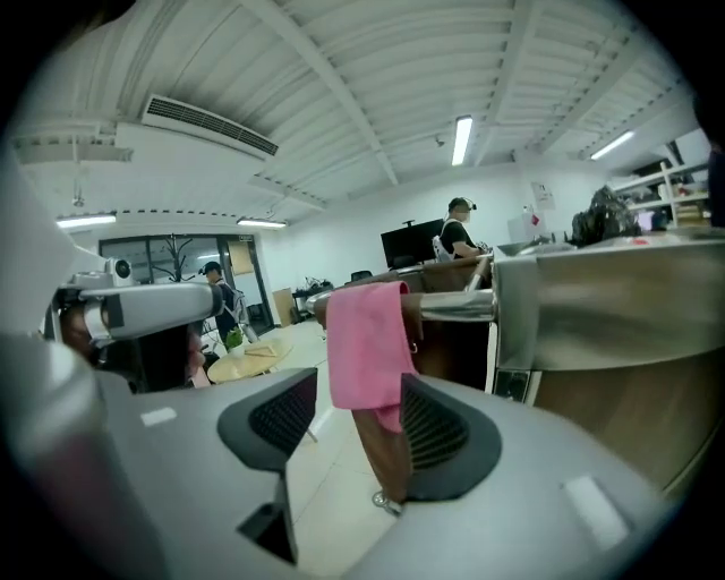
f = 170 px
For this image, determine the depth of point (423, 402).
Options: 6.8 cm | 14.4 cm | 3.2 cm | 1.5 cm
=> 6.8 cm
